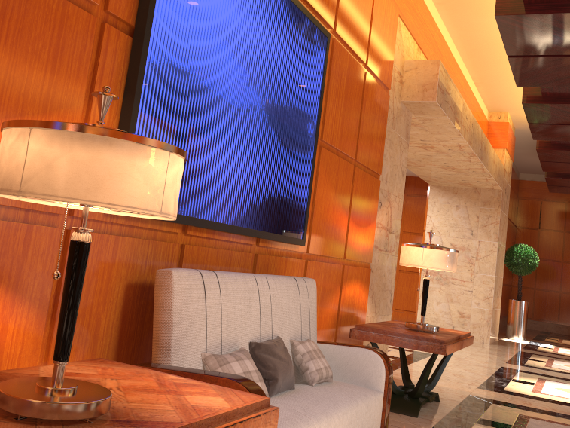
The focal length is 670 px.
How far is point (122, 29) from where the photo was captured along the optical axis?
103 inches

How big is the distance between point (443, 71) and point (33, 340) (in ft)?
17.6

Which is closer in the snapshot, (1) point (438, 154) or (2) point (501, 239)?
(1) point (438, 154)

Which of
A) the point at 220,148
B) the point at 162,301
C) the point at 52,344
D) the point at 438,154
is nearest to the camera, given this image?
the point at 52,344

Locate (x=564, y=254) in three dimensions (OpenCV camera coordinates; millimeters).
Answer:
(7399, 1051, 18028)

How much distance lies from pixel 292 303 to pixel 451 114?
14.1 ft

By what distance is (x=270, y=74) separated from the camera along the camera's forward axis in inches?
147

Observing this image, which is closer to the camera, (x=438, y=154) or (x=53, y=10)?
(x=53, y=10)

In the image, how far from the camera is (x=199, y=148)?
3.11 metres

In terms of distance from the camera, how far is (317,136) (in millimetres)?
4437

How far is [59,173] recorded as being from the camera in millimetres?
1437

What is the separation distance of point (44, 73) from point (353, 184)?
11.4 ft

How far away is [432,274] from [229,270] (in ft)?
30.9

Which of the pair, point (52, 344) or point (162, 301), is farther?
point (162, 301)

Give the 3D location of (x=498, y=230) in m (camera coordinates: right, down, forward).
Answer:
(3.82, 0.28, 12.10)

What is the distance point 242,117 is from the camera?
3468 mm

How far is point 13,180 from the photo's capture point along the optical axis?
4.81ft

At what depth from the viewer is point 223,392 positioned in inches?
82.9

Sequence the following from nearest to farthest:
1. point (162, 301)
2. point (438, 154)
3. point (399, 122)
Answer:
point (162, 301) < point (399, 122) < point (438, 154)

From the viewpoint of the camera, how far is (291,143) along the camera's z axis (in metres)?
4.08

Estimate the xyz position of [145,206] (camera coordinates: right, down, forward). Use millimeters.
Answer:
(-319, -18, 1521)

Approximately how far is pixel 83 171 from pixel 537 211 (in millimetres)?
18464

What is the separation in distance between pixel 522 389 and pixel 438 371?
195 centimetres
